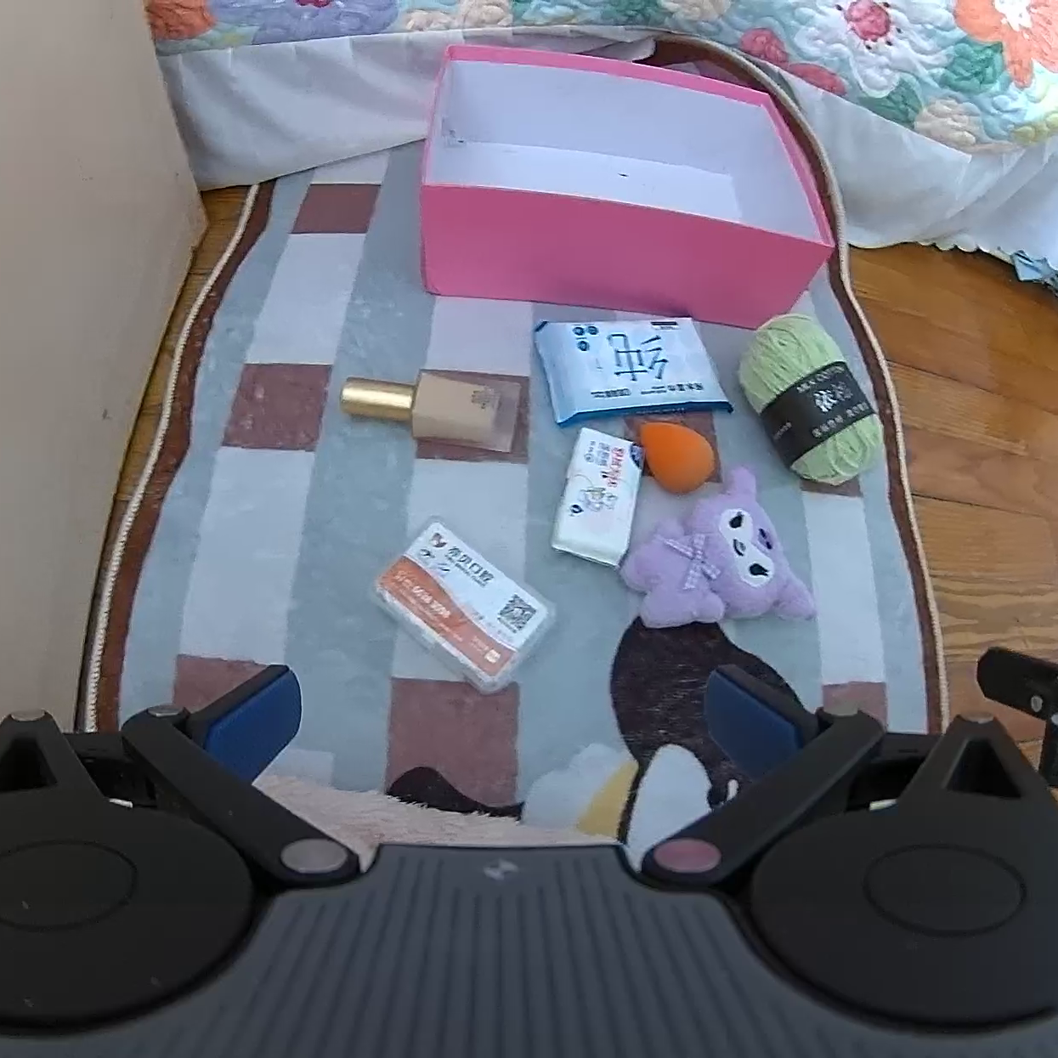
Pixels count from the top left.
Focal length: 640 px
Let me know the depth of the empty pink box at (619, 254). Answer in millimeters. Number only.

392

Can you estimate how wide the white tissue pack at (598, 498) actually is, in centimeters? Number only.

4.5

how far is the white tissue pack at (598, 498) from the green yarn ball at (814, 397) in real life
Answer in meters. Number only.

0.157

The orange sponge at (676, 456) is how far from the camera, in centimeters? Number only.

37.7

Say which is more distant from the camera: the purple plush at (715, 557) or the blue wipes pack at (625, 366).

blue wipes pack

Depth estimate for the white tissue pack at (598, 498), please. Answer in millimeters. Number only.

371

